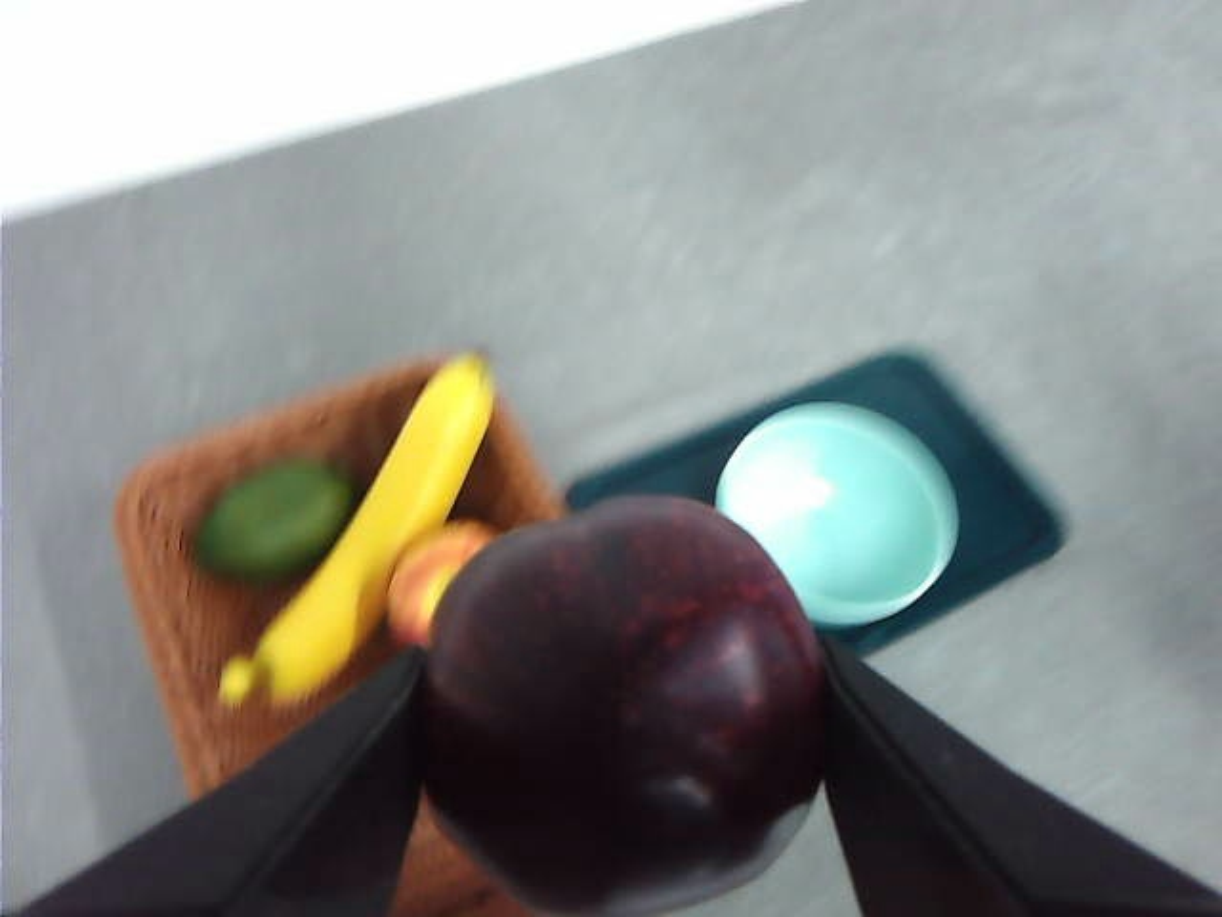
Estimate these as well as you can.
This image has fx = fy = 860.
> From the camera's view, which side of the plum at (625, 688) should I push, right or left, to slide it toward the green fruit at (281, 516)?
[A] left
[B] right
B
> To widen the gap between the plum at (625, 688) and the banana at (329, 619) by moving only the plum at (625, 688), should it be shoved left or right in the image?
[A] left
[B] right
B
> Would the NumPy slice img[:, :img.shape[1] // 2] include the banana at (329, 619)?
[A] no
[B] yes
B
